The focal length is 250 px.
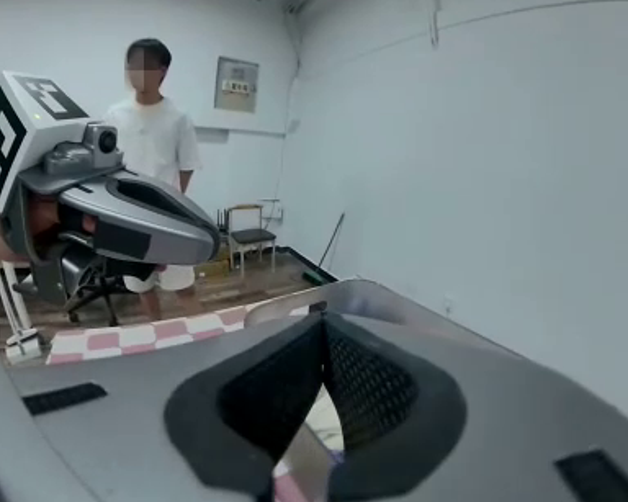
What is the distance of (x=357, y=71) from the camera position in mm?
1639

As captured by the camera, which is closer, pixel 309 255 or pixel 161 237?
pixel 161 237

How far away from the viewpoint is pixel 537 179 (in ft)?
2.971

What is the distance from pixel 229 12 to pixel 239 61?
21.92 inches

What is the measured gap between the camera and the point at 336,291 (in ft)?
1.512

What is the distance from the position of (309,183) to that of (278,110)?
3.105 feet

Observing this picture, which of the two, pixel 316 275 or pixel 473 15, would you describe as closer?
pixel 473 15

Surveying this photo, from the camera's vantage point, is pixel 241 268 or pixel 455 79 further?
pixel 241 268

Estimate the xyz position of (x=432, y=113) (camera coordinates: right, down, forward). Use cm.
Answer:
(74.0, -82.3, 126.2)

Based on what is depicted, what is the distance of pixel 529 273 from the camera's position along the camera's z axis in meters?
1.045

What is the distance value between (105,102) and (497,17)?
9.917ft

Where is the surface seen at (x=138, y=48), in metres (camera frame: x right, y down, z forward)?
(-0.729, -0.757, 0.654)

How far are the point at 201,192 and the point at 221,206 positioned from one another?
0.270 metres

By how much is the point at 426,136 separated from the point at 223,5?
7.982ft

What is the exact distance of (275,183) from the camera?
2810 millimetres

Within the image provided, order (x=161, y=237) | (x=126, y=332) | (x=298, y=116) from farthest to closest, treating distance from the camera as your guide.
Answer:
(x=298, y=116) → (x=126, y=332) → (x=161, y=237)

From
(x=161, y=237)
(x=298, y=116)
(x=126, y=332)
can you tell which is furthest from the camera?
(x=298, y=116)

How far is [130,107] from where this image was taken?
0.829m

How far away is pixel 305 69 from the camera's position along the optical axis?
2.189m

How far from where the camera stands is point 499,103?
935 millimetres

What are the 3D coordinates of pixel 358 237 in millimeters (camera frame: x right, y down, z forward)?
(373, -102, 2036)

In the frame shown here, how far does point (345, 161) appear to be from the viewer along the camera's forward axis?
77.93 inches

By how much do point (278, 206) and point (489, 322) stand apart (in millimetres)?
2423
